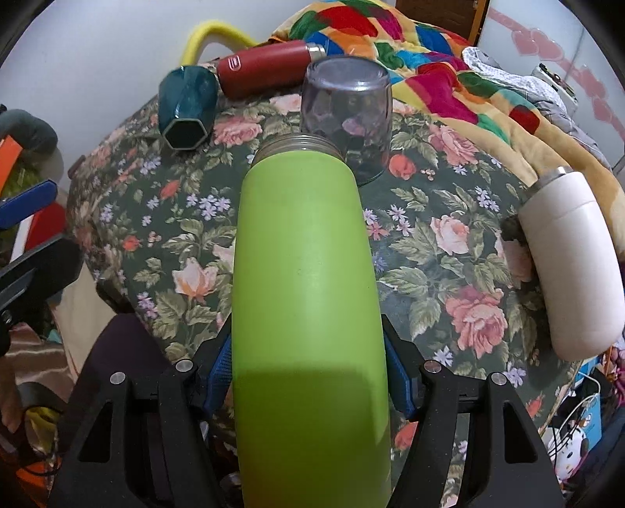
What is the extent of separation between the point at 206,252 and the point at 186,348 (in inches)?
2.80

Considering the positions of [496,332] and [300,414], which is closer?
[300,414]

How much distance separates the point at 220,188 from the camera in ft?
0.618

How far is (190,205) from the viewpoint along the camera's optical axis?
7.31 inches

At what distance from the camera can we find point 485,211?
162 millimetres

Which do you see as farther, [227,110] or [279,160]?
[227,110]

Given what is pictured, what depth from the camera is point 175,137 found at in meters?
0.186

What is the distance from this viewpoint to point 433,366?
0.073m

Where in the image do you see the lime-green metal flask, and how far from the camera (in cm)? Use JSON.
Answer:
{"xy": [309, 281], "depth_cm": 7.8}

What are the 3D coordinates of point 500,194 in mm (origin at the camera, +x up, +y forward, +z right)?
(60, 167, 186)

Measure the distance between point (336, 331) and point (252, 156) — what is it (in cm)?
17.8

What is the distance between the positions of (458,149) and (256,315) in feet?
0.785

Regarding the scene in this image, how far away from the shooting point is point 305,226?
85 millimetres

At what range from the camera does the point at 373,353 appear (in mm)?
75

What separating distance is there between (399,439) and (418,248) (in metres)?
0.131

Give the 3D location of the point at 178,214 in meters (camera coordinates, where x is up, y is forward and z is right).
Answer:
(0.038, 0.184, -0.108)

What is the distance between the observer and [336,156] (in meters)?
0.109

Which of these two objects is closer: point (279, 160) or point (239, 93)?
point (279, 160)
